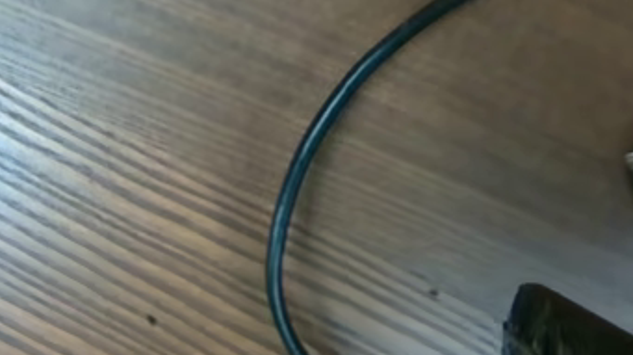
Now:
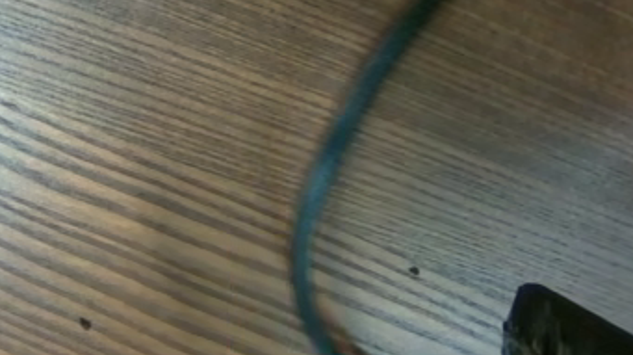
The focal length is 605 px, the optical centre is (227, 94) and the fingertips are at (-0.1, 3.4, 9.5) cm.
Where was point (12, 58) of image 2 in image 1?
[113, 97]
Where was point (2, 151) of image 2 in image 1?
[98, 171]
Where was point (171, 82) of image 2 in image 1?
[237, 123]
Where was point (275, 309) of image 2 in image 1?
[313, 318]
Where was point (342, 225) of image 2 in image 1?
[370, 248]
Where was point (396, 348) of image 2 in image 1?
out of view
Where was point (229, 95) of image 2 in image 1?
[284, 136]
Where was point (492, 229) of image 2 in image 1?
[498, 261]
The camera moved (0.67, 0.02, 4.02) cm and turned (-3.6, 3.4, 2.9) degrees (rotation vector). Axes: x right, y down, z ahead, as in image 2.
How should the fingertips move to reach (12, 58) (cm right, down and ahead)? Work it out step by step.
Match in image 1: (113, 97)
Lens distortion: small
Without the rotation = (113, 97) rotated by (3.6, -3.4, -2.9) degrees = (75, 66)
Shift in x = 75 - 12 = 63 px
Pixels from centre = 75 - 227 = -152 px
Depth = (focal length * move right - pixels from centre * move ahead) / shift = (605 * 0.67 - (-152) * 4.02) / 63 = (405.35 - (-611.04)) / 63 = 1016.39 / 63 = 16.1 cm
Right of the camera = (x - centre x) * depth / focal length = (12 - 227) * 16.1 / 605 = -5.7 cm
Down from the camera = (y - centre y) * depth / focal length = (58 - 94) * 16.1 / 605 = -1.0 cm
Offset = (right, down, depth) - fingertips = (-5.7, -1.0, 16.1) - (-0.1, 3.4, 9.5) = (-5.6, -4.4, 6.6) cm
Would the fingertips close on that exact spot? no
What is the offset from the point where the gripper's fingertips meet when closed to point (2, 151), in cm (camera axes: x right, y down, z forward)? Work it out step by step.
Match in image 1: (98, 171)
Lens distortion: small
Without the rotation = (98, 171) rotated by (3.6, -3.4, -2.9) degrees = (64, 141)
Shift in x = 64 - 2 = 62 px
Pixels from centre = 64 - 227 = -163 px
Depth = (focal length * move right - pixels from centre * move ahead) / shift = (605 * 0.67 - (-163) * 4.02) / 62 = (405.35 - (-655.26)) / 62 = 1060.61 / 62 = 17.1 cm
Right of the camera = (x - centre x) * depth / focal length = (2 - 227) * 17.1 / 605 = -6.4 cm
Down from the camera = (y - centre y) * depth / focal length = (151 - 94) * 17.1 / 605 = 1.6 cm
Offset = (right, down, depth) - fingertips = (-6.4, 1.6, 17.1) - (-0.1, 3.4, 9.5) = (-6.3, -1.8, 7.6) cm
Would the fingertips close on that exact spot? no
